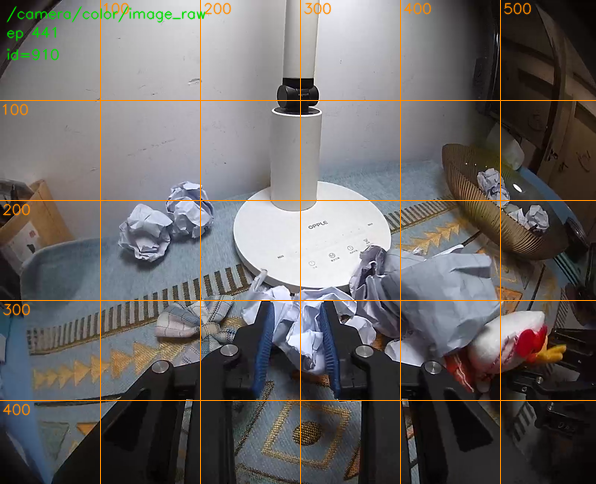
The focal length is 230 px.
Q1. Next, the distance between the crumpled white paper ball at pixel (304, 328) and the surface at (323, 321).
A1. ~0.6 inches

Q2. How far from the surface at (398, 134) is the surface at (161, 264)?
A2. I'd say 15.0 inches.

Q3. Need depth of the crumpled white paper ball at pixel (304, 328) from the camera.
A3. Roughly 4.6 inches.

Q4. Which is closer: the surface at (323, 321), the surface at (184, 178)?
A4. The nearer one is the surface at (323, 321).

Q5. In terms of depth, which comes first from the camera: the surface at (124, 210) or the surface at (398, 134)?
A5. Looks like the surface at (124, 210).

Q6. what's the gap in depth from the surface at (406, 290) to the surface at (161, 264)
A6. It's 3.2 inches deeper.

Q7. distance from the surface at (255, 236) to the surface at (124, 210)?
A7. Estimated: 6.6 inches.

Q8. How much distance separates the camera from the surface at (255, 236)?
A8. 8.1 inches or so.

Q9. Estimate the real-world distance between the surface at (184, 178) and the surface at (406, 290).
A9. I get 9.5 inches.

